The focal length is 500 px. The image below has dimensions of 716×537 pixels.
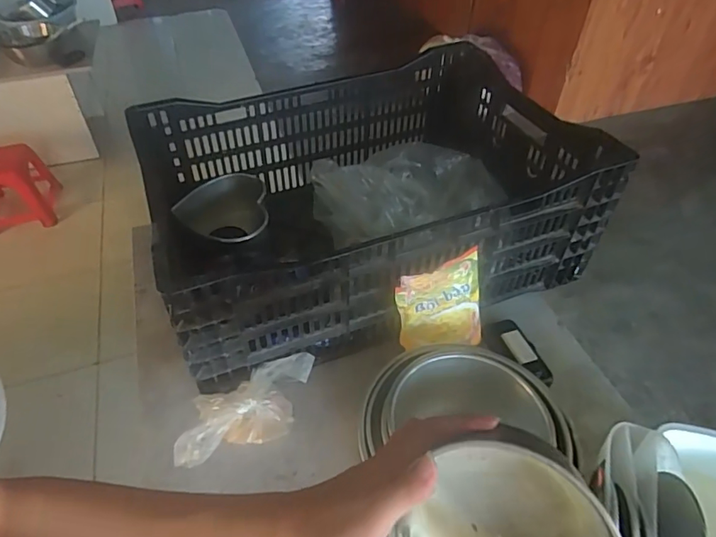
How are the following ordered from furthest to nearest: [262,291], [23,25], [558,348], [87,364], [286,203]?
[23,25] → [87,364] → [286,203] → [558,348] → [262,291]

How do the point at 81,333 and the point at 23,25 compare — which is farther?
the point at 23,25

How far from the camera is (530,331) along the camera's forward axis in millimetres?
765

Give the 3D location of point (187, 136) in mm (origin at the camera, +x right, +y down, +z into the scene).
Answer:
(-271, -210, 761)

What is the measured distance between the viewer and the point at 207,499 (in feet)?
1.11

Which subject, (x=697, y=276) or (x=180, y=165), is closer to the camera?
(x=180, y=165)

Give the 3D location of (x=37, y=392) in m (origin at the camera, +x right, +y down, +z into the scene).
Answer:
(-0.888, 0.343, 1.347)

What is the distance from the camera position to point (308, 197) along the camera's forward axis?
906 millimetres

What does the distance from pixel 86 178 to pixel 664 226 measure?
7.468ft

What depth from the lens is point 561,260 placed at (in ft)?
2.42

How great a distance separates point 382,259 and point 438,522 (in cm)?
29.4

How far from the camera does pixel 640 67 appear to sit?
92.88 inches

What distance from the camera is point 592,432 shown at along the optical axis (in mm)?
664

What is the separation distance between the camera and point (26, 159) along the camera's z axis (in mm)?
1771

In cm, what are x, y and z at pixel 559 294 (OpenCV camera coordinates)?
(65.8, 8.1, 169.9)

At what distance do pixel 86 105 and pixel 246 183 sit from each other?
1996 mm

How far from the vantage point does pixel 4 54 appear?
5.494 ft

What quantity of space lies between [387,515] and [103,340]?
1402mm

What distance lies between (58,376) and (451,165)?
49.04 inches

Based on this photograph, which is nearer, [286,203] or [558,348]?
[558,348]

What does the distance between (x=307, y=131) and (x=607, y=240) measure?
1365 mm

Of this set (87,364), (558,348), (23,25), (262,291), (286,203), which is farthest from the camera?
(23,25)

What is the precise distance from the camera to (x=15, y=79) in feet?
5.70
